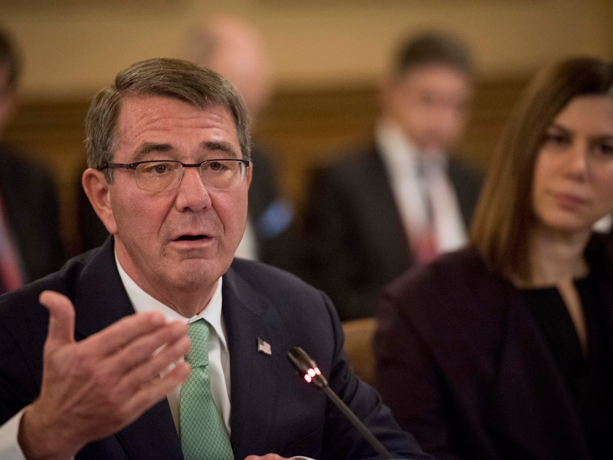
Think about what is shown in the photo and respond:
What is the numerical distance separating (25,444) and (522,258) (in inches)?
97.2

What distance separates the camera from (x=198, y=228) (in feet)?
10.5

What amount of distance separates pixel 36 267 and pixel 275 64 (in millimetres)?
3892

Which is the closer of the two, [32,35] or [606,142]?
[606,142]

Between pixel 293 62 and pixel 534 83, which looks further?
pixel 293 62

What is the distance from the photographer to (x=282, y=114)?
1042cm

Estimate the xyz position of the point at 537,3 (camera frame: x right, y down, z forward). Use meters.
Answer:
(1.62, -1.59, 10.65)

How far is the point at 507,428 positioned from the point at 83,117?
5904 millimetres

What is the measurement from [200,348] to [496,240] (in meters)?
1.65

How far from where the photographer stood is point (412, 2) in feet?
34.3

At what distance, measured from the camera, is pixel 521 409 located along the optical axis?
4.31 m

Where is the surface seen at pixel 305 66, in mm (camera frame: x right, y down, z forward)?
(-4, -1126, 10430)

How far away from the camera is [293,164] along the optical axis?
10508mm

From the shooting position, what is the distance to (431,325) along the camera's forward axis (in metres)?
4.50

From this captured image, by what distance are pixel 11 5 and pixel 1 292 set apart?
3594 millimetres

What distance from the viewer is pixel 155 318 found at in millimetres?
2492

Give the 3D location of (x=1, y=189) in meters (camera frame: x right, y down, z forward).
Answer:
(-1.41, -0.19, 7.00)

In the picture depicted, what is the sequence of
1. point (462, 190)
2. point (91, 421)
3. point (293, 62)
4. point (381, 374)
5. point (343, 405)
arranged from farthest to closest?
point (293, 62) > point (462, 190) > point (381, 374) > point (343, 405) > point (91, 421)

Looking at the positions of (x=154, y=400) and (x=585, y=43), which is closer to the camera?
(x=154, y=400)

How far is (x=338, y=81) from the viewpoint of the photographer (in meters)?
10.5

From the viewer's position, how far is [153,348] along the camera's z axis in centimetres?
255

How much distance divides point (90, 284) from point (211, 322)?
33 cm

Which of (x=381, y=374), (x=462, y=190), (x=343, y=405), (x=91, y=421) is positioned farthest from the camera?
(x=462, y=190)
